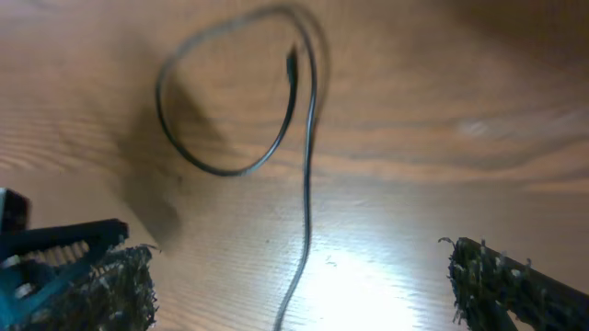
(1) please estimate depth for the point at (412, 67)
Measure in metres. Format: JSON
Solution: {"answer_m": 0.23}
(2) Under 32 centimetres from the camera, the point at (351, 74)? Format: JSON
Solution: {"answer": true}
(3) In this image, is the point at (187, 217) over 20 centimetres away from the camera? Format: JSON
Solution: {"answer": true}
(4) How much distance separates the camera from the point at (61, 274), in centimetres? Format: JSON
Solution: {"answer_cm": 20}
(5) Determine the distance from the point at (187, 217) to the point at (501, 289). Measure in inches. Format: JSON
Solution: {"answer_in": 12}
